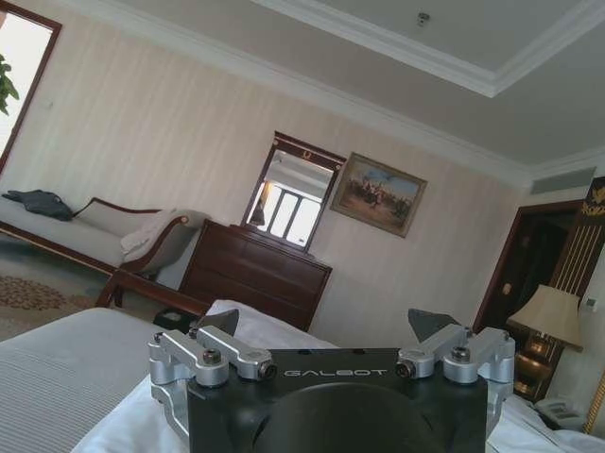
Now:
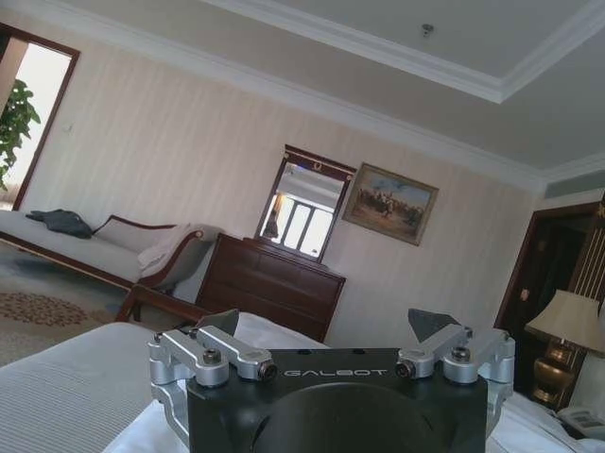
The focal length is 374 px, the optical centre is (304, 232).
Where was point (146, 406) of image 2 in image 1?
[125, 395]
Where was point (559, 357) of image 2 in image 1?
[538, 350]
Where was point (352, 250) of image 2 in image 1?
[339, 240]
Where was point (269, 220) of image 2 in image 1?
[256, 207]
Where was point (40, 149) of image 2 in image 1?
[18, 126]
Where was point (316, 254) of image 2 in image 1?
[302, 243]
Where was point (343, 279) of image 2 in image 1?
[329, 269]
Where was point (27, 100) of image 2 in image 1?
[5, 74]
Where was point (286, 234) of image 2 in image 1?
[273, 222]
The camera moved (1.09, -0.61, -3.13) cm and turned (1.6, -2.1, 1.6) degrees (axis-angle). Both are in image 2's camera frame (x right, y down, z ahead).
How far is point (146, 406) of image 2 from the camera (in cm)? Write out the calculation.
Match in image 1: (125, 395)
Lens distortion: small
Without the rotation = (125, 395) rotated by (-1.6, 2.1, -1.6) degrees = (144, 410)
Parallax in y = 410 - 406 = 4 px, too small to triangulate
Depth by eye ≈ 105.3 cm
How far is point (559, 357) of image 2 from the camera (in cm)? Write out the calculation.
Match in image 1: (538, 350)
Lens distortion: small
Without the rotation = (538, 350) rotated by (-1.6, 2.1, -1.6) degrees = (563, 358)
Parallax in x = 563 - 559 = 4 px, too small to triangulate
Depth by eye ≈ 233.3 cm
